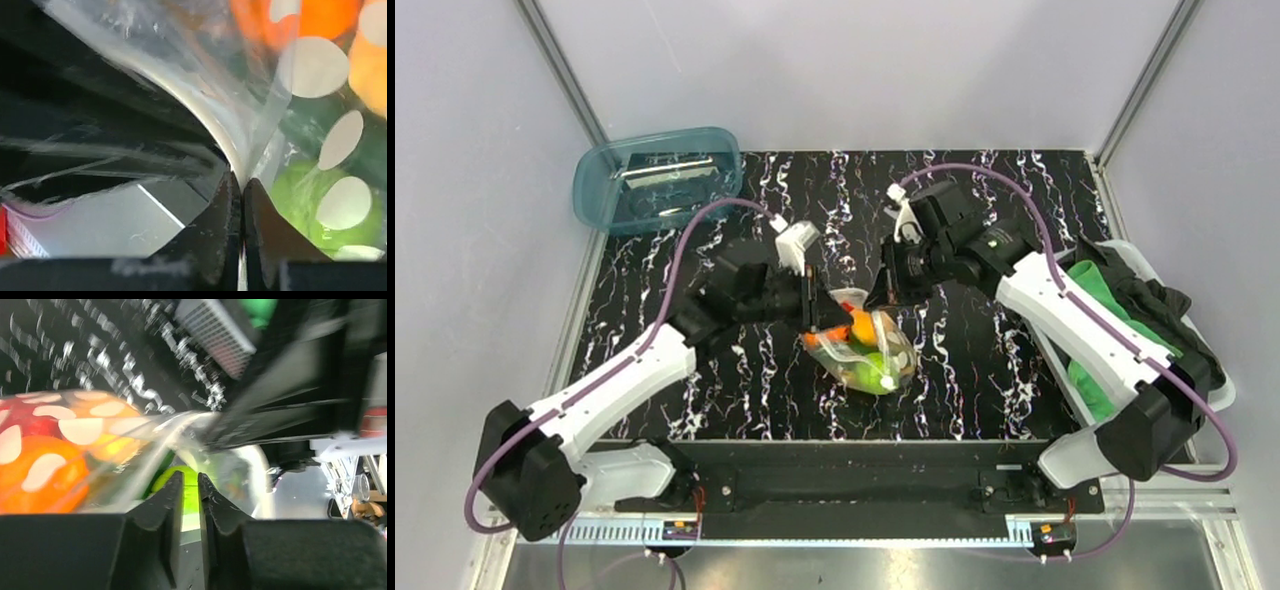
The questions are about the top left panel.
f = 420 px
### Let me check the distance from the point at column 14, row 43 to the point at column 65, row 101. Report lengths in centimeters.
Around 2.4 cm, point to point.

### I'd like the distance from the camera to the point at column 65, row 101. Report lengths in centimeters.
Around 15.4 cm.

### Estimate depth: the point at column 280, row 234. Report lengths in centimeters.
Looks like 9.2 cm.

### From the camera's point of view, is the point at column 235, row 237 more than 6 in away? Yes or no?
no

